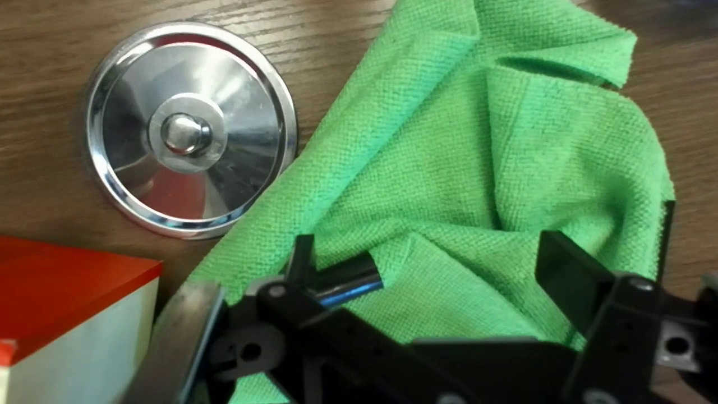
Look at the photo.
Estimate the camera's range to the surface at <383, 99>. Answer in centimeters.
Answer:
16 cm.
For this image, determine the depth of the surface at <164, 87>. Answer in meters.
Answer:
0.18 m.
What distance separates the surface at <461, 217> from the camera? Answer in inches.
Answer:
7 in.
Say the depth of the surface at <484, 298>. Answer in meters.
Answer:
0.16 m.
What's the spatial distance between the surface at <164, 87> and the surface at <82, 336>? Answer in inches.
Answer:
4 in.
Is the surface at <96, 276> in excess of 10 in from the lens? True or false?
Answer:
False.
